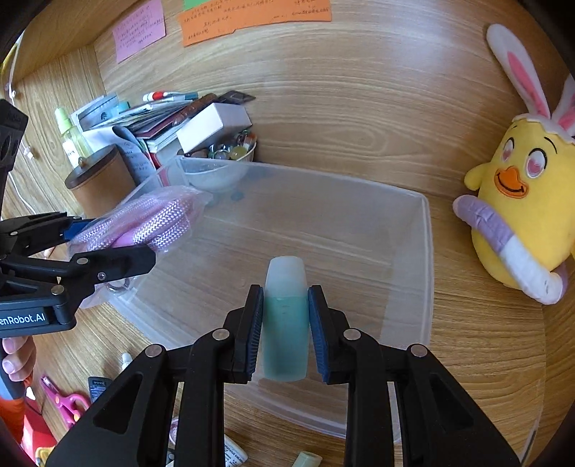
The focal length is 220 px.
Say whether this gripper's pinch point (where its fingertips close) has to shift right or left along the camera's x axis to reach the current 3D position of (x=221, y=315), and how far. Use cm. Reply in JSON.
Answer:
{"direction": "left", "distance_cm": 5.3}

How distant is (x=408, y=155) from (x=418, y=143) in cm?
2.2

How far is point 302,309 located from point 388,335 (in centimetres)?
7.7

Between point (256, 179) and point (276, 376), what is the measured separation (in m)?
0.164

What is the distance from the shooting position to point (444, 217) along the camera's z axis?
0.732 feet

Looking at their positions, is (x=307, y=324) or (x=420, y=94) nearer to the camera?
(x=307, y=324)

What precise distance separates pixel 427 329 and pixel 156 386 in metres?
0.111

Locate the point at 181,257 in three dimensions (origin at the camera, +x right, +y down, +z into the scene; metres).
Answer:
(-0.110, 0.020, 0.222)

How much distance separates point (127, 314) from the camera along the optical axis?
6.96 inches

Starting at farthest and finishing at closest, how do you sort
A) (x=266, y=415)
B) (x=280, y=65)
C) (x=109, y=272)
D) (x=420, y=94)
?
(x=280, y=65), (x=420, y=94), (x=266, y=415), (x=109, y=272)

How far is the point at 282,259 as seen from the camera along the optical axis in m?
0.136

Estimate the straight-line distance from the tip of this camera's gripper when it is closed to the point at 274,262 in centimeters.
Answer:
2.4

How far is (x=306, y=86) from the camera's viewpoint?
220 millimetres

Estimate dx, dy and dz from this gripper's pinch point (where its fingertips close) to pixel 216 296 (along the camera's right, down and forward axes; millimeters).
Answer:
(-61, 15, 59)

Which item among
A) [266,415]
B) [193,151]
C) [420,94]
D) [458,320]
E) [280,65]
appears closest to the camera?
[266,415]

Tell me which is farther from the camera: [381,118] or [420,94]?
[381,118]

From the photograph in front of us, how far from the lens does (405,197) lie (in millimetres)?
146

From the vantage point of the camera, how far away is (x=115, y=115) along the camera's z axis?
10.99 inches

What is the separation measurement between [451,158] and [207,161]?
291mm

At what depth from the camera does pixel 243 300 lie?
0.600 ft

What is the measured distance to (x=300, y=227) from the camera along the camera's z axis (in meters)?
0.226

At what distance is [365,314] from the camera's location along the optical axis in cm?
16.2

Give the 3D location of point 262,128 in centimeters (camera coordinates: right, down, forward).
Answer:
(-2.8, -15.3, 28.2)

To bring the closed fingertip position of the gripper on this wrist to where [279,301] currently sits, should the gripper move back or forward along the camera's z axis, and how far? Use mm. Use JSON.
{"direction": "back", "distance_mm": 18}

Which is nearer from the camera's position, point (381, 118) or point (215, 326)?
point (215, 326)

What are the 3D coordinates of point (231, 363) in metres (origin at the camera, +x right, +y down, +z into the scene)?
(-0.018, 0.043, 0.067)

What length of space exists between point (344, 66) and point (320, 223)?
0.183 meters
